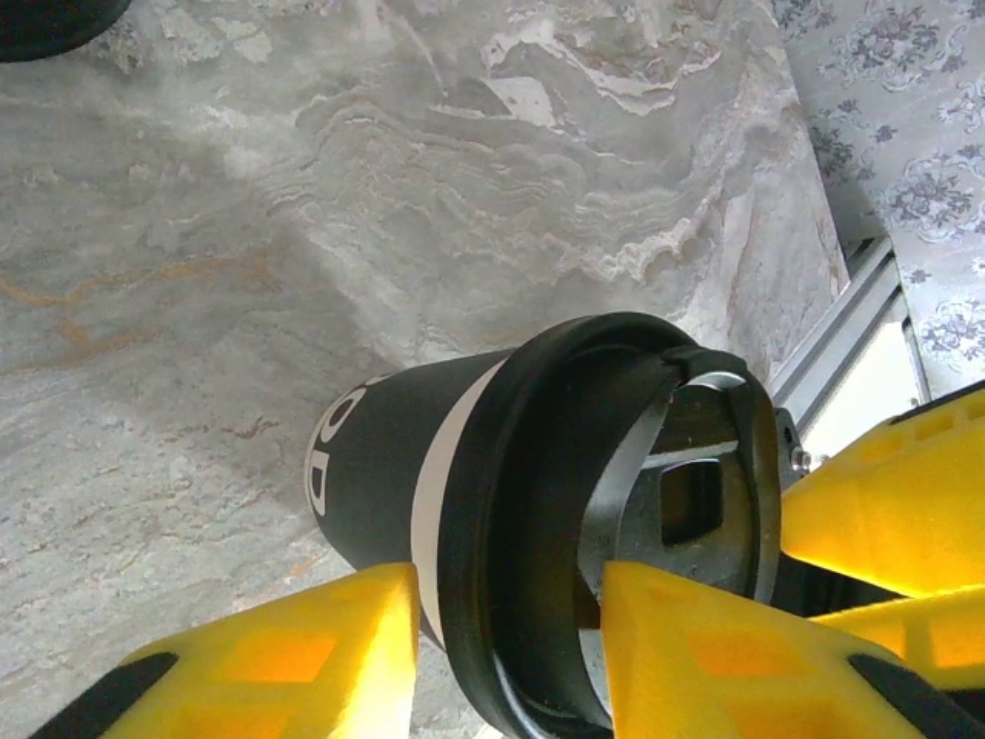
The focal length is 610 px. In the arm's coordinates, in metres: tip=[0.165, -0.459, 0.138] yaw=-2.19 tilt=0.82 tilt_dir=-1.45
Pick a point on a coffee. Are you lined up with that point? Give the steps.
Coffee: at (377, 462)
Going straight down, the gripper lands at: (490, 590)
Gap right in the image ≈ 0.004 m
Gap up in the image ≈ 0.018 m
Image right, in the arm's axes = (cos(yaw), sin(yaw)) = (cos(-2.19), sin(-2.19)) = (-0.580, -0.814)
Image up, in the arm's axes = (-sin(yaw), cos(yaw)) = (0.814, -0.580)
Move = gap right · image right + gap up · image up = 0.004 · (-0.580, -0.814) + 0.018 · (0.814, -0.580) = (0.012, -0.014) m
New position = tip + move = (0.165, -0.459) + (0.012, -0.014) = (0.177, -0.473) m
Distance to move = √(0.012² + (-0.014)²) = 0.018 m
Lined up (within 0.02 m)? 0.018 < 0.02, so yes
